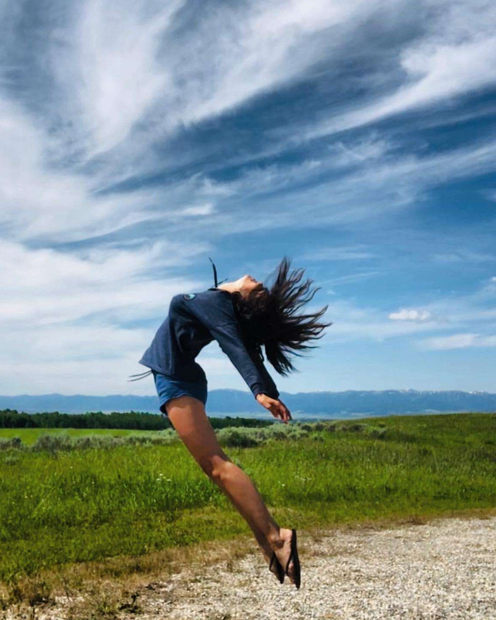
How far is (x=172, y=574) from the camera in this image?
792 cm

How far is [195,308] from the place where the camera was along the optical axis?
5.40 meters

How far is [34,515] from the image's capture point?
1048 cm

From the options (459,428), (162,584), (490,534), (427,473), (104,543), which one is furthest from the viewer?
(459,428)

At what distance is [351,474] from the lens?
16.0 metres

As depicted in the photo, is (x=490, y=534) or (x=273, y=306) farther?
(x=490, y=534)

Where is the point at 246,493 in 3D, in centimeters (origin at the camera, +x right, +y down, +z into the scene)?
(-1, 143, 507)

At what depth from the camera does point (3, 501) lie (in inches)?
445

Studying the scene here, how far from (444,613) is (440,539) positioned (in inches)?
164

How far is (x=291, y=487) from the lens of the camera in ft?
45.3

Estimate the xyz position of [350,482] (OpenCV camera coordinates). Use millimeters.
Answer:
(2328, 3940, 14921)

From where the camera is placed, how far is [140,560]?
8.36 metres

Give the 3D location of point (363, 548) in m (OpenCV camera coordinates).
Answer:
(1.73, 3.57, 9.74)

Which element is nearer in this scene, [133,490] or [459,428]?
[133,490]

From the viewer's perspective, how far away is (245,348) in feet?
17.3

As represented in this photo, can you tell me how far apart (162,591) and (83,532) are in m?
3.19

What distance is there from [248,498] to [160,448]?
51.4 feet

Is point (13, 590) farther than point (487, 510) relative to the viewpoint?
No

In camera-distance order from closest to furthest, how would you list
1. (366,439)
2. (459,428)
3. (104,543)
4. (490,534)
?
1. (104,543)
2. (490,534)
3. (366,439)
4. (459,428)

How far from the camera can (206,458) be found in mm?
5252

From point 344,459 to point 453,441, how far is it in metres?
9.91

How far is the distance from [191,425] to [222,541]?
504cm

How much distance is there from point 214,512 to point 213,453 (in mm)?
7111
